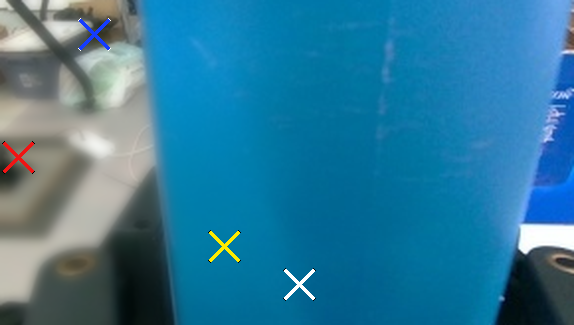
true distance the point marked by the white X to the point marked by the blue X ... 111 inches
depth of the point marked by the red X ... 67 inches
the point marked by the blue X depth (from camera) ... 99 inches
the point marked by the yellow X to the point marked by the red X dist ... 78 inches
